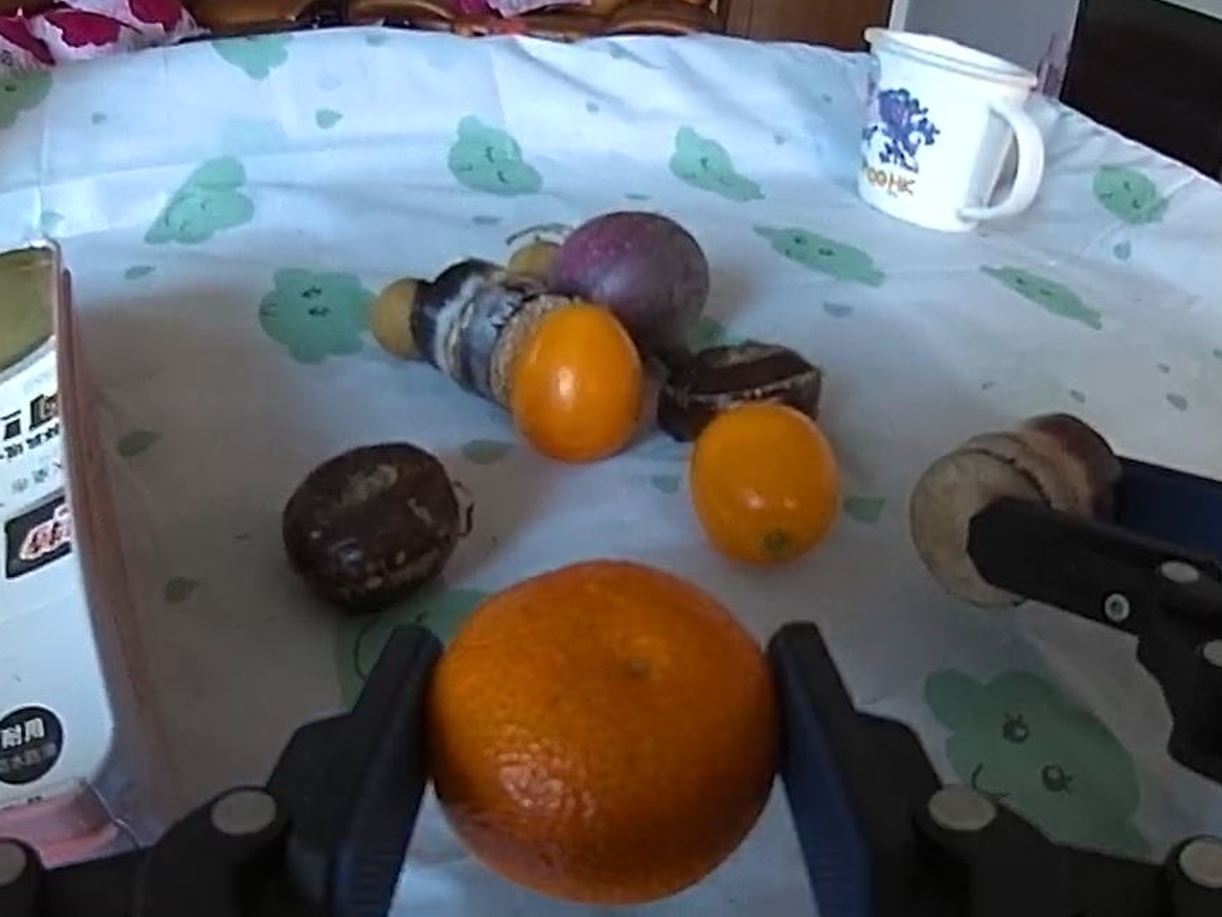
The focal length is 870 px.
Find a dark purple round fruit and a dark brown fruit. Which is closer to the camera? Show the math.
Dark purple round fruit: at (639, 268), depth ~ 25.4 cm
Dark brown fruit: at (372, 522), depth ~ 17.2 cm
Compare the depths: 17.2 < 25.4
Closer to the camera: dark brown fruit
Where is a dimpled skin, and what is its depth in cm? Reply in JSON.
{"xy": [600, 713], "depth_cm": 9.4}
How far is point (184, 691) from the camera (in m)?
0.156
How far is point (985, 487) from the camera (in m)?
0.165
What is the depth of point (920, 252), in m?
0.399
